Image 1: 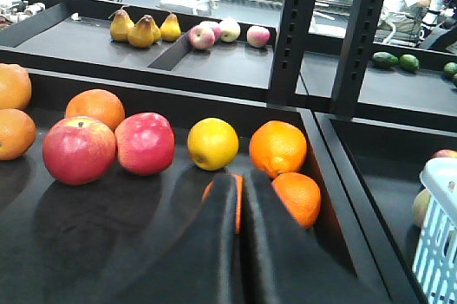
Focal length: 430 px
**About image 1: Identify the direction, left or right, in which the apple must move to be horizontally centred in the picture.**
right

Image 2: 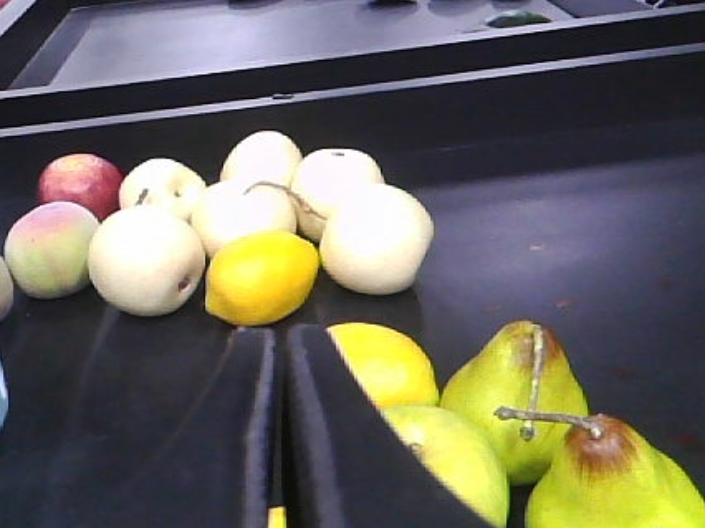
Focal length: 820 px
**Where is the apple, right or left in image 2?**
left

